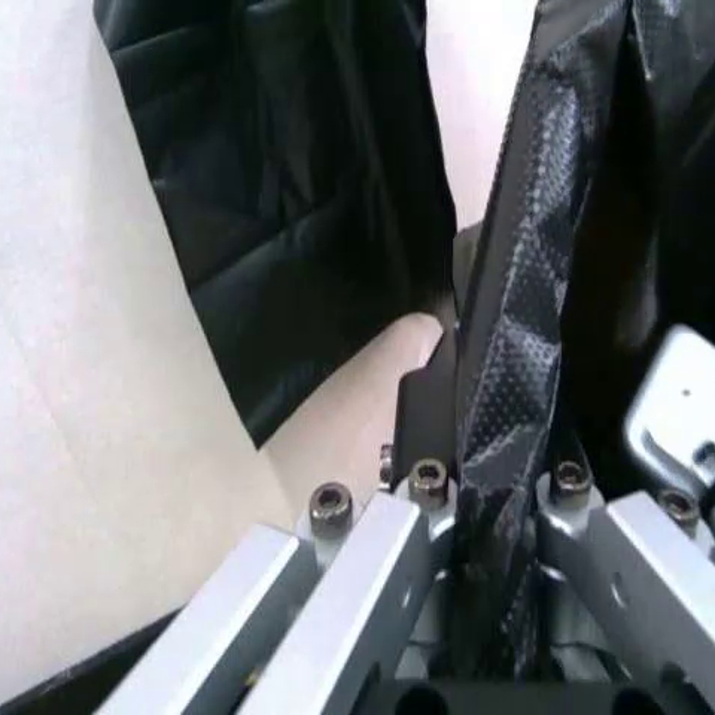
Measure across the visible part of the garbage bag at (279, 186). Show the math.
Real size ≈ 20.3 cm
Endpoints: (167, 225), (437, 134)
Apparent size = √((437 - 167)² + (225 - 134)²) = 285 px
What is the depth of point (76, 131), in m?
0.341
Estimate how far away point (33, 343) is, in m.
0.372
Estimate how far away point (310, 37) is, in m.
0.378
